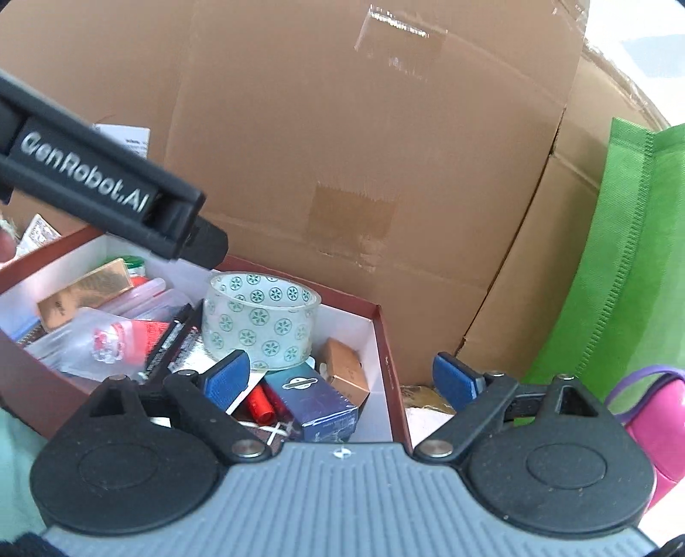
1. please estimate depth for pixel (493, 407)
roughly 7.1cm
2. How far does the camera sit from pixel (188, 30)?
roughly 18.1cm
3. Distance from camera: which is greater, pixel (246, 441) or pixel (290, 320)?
pixel (290, 320)
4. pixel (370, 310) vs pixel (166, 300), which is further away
pixel (370, 310)
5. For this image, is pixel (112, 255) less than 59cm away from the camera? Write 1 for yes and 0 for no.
1
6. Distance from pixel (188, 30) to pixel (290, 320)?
roughly 25.6cm
